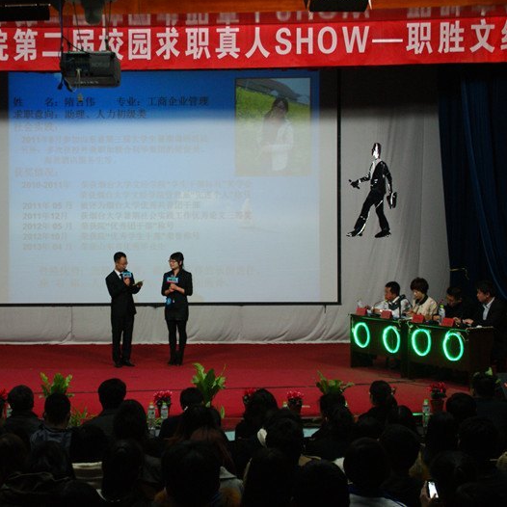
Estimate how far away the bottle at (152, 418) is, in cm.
940.0
